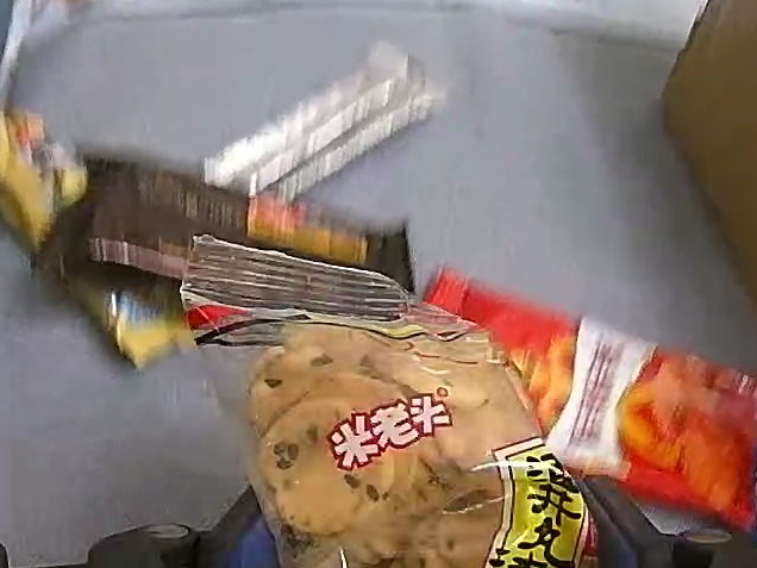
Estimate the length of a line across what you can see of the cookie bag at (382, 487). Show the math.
Real span ≈ 4.2 cm
Edges: (268, 515), (545, 449)
Apparent span = sqrt((545 - 268)^2 + (515 - 449)^2) = 285 px
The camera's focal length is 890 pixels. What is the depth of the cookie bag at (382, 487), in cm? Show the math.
Depth = focal length * real span / apparent span = 890 * 4.2 / 285 = 13.1 cm
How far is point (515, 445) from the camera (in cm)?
13.2
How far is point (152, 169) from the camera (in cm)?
24.9
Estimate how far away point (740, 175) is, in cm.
32.3
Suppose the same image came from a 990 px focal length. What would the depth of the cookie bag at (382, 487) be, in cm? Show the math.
Depth = focal length * real span / apparent span = 990 * 4.2 / 285 = 14.6 cm
